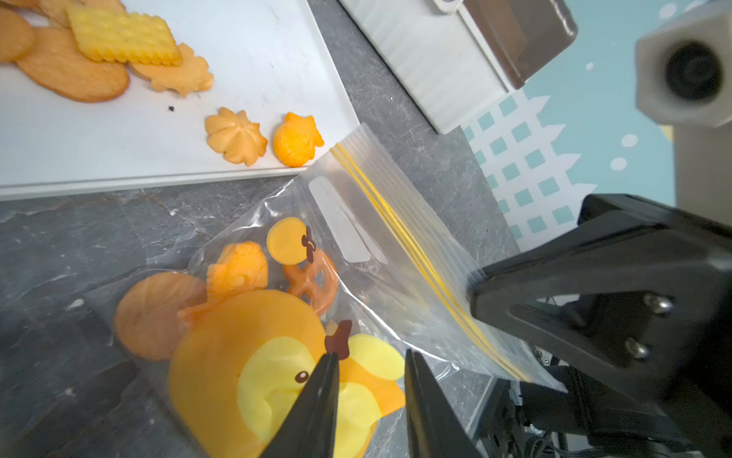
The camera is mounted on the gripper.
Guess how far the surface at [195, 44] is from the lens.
~201 millimetres.
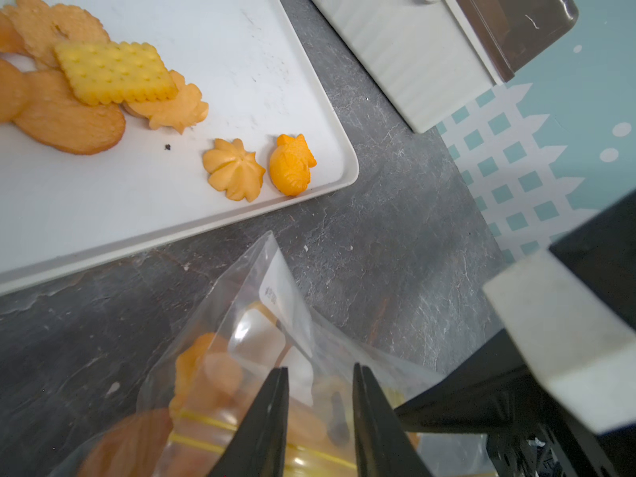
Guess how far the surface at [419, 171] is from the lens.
~406 millimetres.
